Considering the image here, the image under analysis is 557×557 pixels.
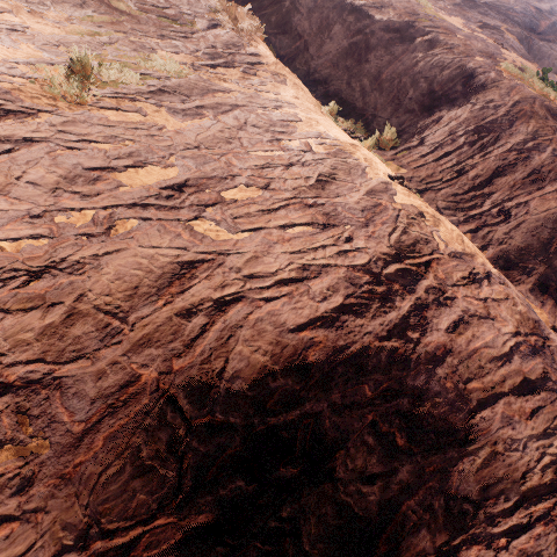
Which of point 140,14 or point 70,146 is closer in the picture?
point 70,146

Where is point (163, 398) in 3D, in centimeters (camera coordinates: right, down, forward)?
(-99, 104, 319)

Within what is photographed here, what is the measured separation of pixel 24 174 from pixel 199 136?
232cm

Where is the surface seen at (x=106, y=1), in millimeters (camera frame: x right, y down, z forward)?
(-3432, -5517, 7776)

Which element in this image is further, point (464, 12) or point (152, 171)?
point (464, 12)

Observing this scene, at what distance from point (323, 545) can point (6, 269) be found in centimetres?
373

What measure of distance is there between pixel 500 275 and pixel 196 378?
4159 millimetres

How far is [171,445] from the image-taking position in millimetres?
3097

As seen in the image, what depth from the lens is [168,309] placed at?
355 centimetres

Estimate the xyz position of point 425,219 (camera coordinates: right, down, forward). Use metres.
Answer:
(1.99, -0.78, 5.00)

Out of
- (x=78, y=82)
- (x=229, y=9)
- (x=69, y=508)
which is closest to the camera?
(x=69, y=508)

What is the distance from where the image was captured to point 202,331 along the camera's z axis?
3.50m

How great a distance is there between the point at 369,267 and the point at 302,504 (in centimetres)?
250

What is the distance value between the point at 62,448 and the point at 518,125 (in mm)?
10758

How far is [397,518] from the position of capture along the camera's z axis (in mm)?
3233

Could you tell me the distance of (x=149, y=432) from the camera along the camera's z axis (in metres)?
3.08

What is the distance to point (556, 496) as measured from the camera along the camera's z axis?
3.16 metres

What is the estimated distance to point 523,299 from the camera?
4.69 meters

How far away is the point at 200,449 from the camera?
3140mm

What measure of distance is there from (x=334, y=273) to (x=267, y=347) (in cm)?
116

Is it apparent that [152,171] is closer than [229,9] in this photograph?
Yes

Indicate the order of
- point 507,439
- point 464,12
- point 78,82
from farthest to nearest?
point 464,12 > point 78,82 > point 507,439

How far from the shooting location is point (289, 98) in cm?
771
